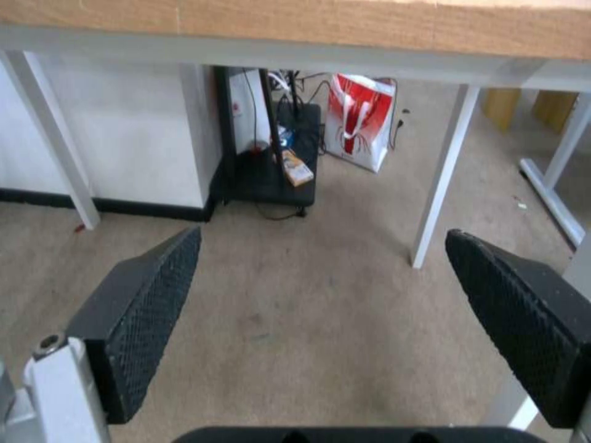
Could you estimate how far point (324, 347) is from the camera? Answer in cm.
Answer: 85.0
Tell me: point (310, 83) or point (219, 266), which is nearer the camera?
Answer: point (219, 266)
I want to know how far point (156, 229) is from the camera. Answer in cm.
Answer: 114.9
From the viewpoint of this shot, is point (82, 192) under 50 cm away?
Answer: no
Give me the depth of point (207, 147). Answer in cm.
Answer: 114.2
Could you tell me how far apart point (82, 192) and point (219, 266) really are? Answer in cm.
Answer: 55.2
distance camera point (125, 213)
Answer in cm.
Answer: 119.3
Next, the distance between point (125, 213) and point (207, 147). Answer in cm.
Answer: 39.7
